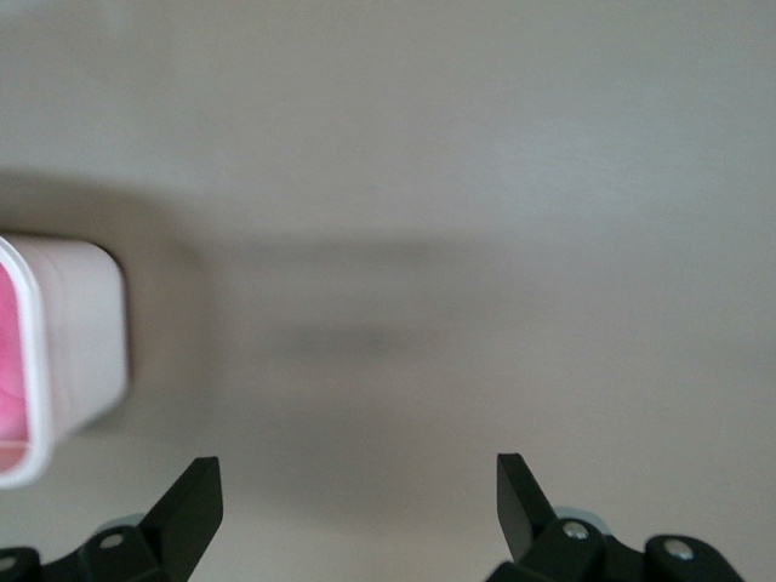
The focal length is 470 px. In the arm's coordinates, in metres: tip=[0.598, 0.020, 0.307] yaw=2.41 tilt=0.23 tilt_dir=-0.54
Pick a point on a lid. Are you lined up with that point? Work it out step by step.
Lid: at (33, 409)
Where the gripper would land: (446, 303)
Offset right in the picture ≈ -0.338 m
Offset up in the picture ≈ -0.074 m
Picture right, in the arm's axes = (cos(yaw), sin(yaw)) = (cos(2.41), sin(2.41)) = (-0.744, 0.668)
Picture up, in the arm's axes = (-sin(yaw), cos(yaw)) = (-0.668, -0.744)
Move = offset right × picture right + offset up × picture up = -0.338 × (-0.744, 0.668) + (-0.074) × (-0.668, -0.744) = (0.301, -0.171) m
Target = tip + move = (0.598, 0.020) + (0.301, -0.171) = (0.899, -0.151) m
Length of the move = √(0.301² + (-0.171)²) = 0.346 m
Lined up (within 0.02 m)? 0.346 ≥ 0.02, so no
